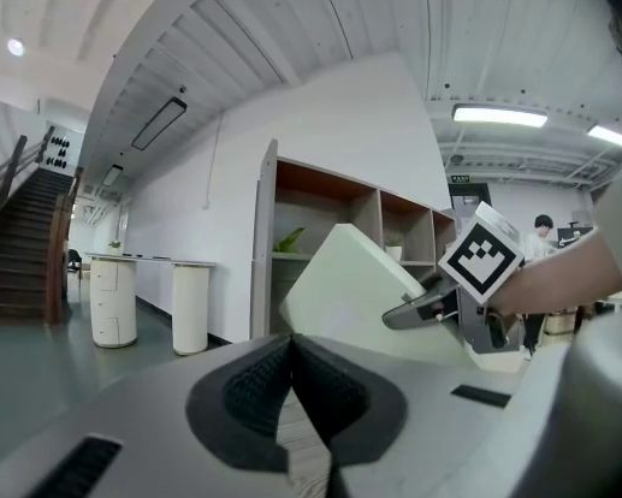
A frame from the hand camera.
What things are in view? Shelves, plants, stairs, white cylindrical pedestals, a pale panel, a black-and-white marker, a person
Please tell me whether the green box at <361, 297> or the spot at <246, 189> is farther from the camera. Tell me briefly. The spot at <246, 189> is the farther one.
I'd like the distance from the camera to the spot at <182, 215>. Round it. Tell me briefly. Close to 1.8 meters.
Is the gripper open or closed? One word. Closed
Which of the spot at <229, 224> or the spot at <131, 173> is the shorter distance from the camera? Tell me briefly. The spot at <229, 224>, I think.
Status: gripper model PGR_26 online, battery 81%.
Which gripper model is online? The gripper model online is PGR_26.
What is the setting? An indoor office or workshop space
